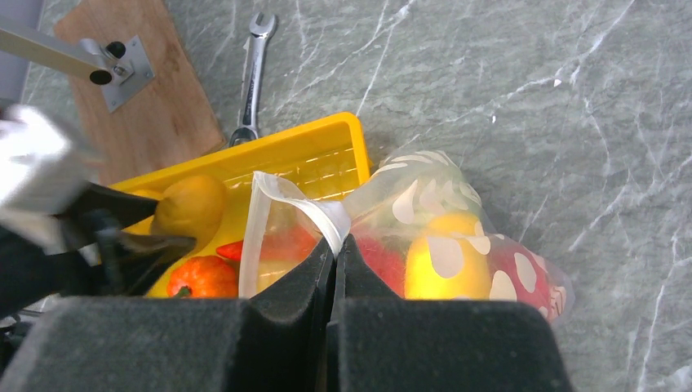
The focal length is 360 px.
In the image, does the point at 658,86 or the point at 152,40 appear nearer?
the point at 658,86

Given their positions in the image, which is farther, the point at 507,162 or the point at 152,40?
the point at 152,40

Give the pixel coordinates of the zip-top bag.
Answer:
(425,188)

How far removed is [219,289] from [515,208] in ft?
1.111

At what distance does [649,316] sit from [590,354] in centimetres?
6.2

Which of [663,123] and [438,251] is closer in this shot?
[438,251]

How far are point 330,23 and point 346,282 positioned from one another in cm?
47.0

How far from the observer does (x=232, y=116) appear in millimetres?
505

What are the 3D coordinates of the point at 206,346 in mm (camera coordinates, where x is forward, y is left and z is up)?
(30, 13, -13)

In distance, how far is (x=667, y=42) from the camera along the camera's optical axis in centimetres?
35.2

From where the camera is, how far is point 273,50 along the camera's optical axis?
50.5cm

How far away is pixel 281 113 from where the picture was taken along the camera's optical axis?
480 millimetres

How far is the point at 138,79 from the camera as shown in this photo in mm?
559

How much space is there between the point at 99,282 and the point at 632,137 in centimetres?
47.3

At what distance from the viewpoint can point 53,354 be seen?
0.030 metres

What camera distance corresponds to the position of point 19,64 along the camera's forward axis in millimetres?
718

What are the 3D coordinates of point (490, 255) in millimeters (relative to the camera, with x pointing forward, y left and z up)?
(258, -101, -44)

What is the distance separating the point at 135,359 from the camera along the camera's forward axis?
3.0 cm
